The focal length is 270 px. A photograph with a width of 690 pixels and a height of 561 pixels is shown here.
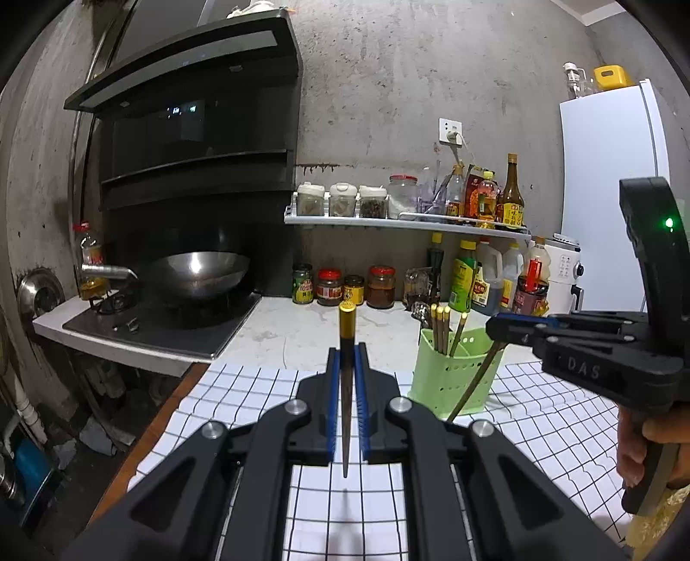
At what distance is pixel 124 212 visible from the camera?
0.777 m

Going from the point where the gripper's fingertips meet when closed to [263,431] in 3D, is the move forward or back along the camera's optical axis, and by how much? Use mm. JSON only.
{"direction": "back", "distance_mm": 65}

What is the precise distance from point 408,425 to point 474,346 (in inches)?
17.13

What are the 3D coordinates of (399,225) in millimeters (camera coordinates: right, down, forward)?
(155, -184, 719)

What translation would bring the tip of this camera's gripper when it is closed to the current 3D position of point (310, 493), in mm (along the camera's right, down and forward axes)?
(-41, 216, 127)

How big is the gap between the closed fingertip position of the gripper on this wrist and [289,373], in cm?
41.8

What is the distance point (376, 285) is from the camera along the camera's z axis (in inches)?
32.99

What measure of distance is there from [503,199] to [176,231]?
45.18 inches

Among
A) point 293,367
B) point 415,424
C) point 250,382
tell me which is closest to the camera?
point 415,424

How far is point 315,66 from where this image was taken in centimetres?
66.4

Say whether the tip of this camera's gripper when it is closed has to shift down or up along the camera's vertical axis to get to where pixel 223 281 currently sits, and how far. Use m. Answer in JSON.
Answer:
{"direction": "up", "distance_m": 0.060}

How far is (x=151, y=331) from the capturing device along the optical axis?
1.948ft

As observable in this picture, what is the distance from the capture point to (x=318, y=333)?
0.688 metres

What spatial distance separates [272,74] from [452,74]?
626 millimetres

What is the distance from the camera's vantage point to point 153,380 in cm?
88.2

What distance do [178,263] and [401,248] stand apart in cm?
76.1

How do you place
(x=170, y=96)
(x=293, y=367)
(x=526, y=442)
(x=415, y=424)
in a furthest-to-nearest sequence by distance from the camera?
(x=170, y=96) → (x=293, y=367) → (x=526, y=442) → (x=415, y=424)

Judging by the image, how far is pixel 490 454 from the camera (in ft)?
0.173

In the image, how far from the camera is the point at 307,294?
86.6 centimetres

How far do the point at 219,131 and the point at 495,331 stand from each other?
0.908m

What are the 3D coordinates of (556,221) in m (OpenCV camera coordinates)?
(0.893, -0.295, 0.825)

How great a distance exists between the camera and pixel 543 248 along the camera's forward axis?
648 millimetres

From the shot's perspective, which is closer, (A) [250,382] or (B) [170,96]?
(A) [250,382]

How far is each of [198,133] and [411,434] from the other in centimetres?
97.6

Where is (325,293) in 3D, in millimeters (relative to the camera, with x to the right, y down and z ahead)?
(-58, 6, 848)

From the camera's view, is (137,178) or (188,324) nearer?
(188,324)

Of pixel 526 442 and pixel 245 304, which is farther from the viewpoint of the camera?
pixel 245 304
